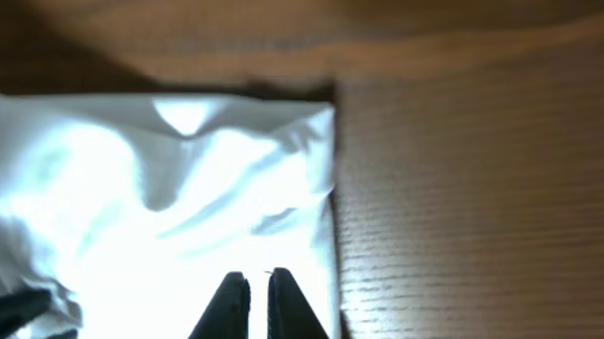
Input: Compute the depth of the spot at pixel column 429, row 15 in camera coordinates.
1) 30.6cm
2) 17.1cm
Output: 2
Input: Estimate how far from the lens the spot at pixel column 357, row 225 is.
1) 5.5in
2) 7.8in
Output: 2
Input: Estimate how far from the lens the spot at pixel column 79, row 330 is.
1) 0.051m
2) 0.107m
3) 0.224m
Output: 3
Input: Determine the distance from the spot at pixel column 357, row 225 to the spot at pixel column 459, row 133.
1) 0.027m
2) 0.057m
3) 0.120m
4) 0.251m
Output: 2
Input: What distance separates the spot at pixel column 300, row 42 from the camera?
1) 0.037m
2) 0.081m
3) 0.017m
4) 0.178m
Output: 4
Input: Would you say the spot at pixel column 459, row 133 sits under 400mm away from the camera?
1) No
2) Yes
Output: 2
